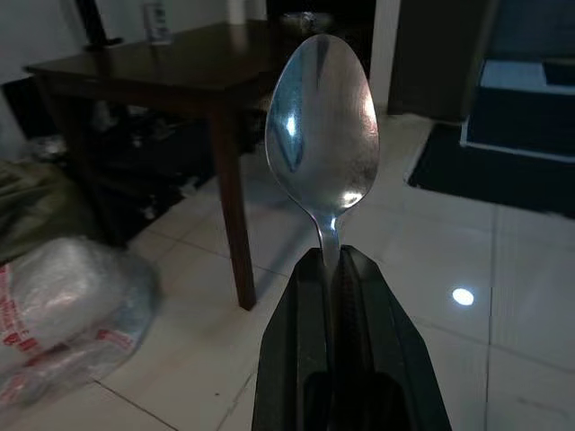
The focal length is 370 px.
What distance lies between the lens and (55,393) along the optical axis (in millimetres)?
937

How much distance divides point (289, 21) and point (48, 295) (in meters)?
1.068

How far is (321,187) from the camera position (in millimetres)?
118

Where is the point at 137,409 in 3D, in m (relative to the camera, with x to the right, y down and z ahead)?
(-0.369, 0.495, 0.904)

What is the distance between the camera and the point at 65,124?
111.7cm

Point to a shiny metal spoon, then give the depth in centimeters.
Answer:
(322, 135), 11.8 centimeters

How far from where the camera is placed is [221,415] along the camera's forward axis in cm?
88.2

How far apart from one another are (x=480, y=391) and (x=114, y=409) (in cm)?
90.7

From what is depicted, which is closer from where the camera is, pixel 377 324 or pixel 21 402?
pixel 377 324

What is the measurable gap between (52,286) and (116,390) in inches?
12.31

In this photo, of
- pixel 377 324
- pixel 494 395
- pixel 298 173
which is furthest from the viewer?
pixel 494 395

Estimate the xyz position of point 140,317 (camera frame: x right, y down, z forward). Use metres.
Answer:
(-0.431, 0.318, 1.082)

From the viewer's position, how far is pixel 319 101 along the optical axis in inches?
4.68

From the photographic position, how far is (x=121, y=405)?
0.915 metres

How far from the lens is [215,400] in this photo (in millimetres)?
910

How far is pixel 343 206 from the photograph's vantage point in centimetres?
11.8

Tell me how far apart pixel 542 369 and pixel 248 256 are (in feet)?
2.684

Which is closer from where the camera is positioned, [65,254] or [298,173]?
[298,173]
